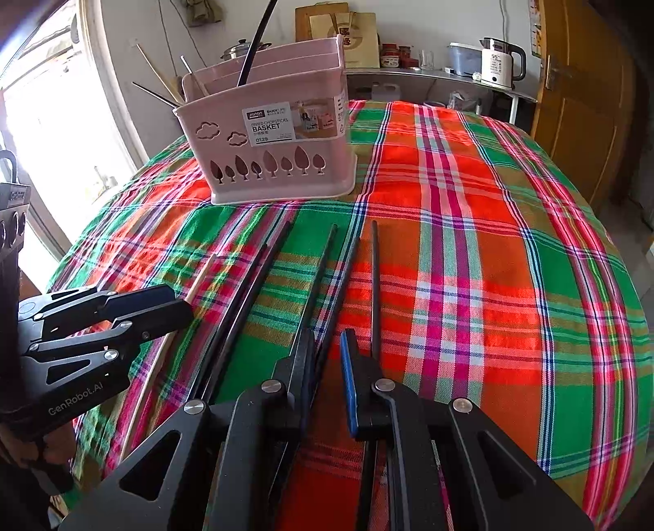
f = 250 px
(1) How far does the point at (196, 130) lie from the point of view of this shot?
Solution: 17.1 centimetres
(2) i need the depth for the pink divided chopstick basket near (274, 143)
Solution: 18.0 centimetres
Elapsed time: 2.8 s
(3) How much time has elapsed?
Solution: The elapsed time is 2.8 s.
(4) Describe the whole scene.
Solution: A table with a bright red and green plaid cloth holds a pink basket and several long thin sticks, with black grippers in the foreground. Behind it, a shelf against a pale wall holds a kettle, jars and other kitchen items. A bright window is on the left and a brown wooden door is on the right.
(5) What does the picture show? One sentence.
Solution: Black grippers reach over a table covered with a colorful plaid cloth, where dark sticks lie near a pink plastic basket.
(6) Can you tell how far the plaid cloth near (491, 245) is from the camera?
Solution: 15.1 centimetres
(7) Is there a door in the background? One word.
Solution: Yes
